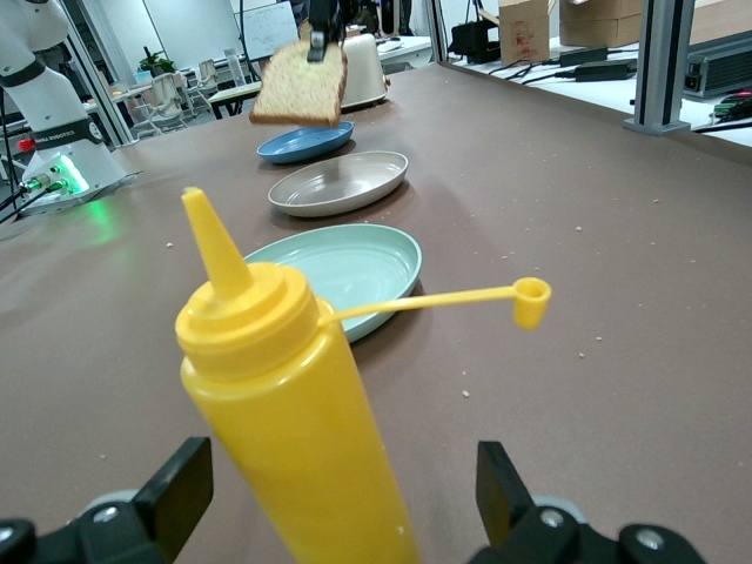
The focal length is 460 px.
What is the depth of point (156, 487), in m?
0.117
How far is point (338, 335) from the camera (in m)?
0.127
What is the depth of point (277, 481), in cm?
13.1
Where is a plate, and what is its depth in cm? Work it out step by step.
Location: (333, 187)
Edges: (271, 203), (407, 167)
Size in pixels = √((407 − 271)² + (203 − 167)²) = 141 px
Physical size ≈ 19.2 cm
Distance from the camera = focal length × physical size ÷ size in pixels = 460 × 19.2 ÷ 141 = 62.6 cm
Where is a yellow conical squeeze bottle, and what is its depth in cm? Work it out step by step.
Location: (273, 378)
Edges: (200, 410), (353, 357)
Size in pixels = √((353 − 200)² + (410 − 357)²) = 162 px
Physical size ≈ 4.4 cm
Distance from the camera = focal length × physical size ÷ size in pixels = 460 × 4.4 ÷ 162 = 12.5 cm
